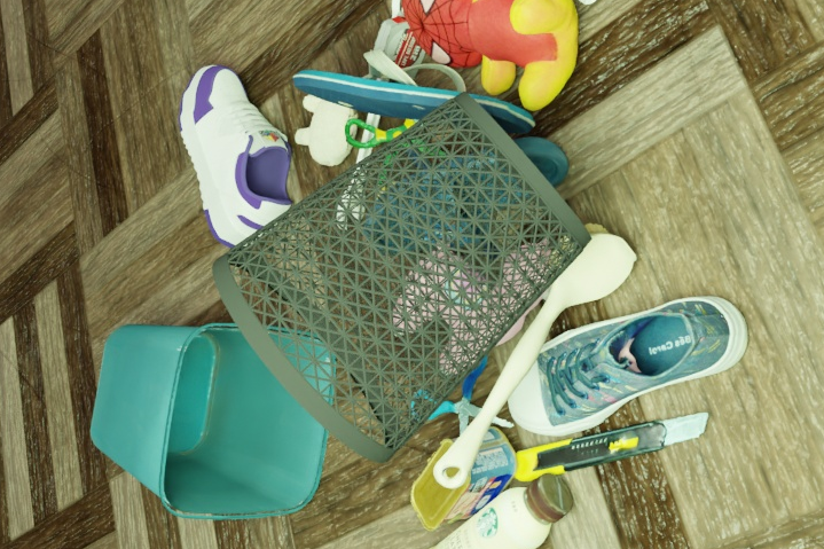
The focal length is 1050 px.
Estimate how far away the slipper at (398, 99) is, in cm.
102.1
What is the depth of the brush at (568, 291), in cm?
87.7
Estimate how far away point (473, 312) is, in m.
0.951
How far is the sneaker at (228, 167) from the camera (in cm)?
126.3
